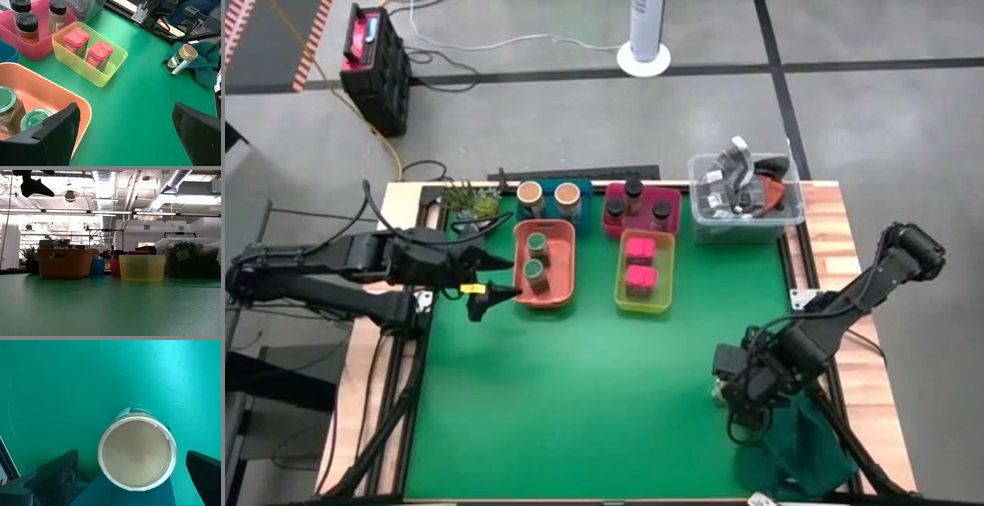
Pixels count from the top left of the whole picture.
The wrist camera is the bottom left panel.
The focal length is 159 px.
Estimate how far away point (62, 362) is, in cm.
21.4
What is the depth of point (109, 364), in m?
0.209
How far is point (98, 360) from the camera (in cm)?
21.0
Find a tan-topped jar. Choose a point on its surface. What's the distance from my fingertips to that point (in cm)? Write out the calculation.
Where the fingertips would meet: at (134, 456), depth ≈ 10.9 cm
Tan-topped jar: at (137, 454), depth ≈ 11.6 cm
Forward = object depth - fingertip depth = 11.6 - 10.9 = 0.7 cm
Right of the fingertips ≈ 0.3 cm
Down from the fingertips ≈ 0.0 cm
Total distance = sqrt(forward^2 + right^2 + down^2) = sqrt(0.7^2 + 0.3^2 + 0.0^2) = 0.8 cm
